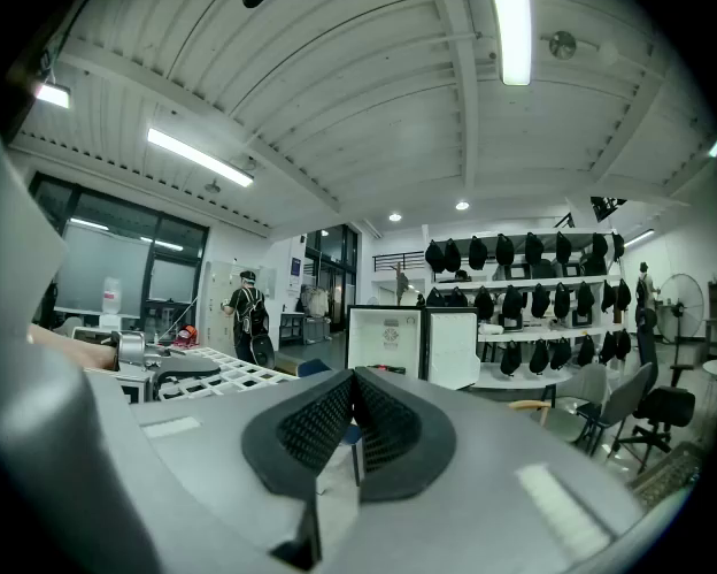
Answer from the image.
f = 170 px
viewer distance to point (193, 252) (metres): 2.56
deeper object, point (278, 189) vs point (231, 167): point (278, 189)
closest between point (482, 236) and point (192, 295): point (482, 236)
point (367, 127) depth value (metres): 1.41
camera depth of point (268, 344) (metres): 2.07
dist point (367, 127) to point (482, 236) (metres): 1.56
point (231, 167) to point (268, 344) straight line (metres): 2.16
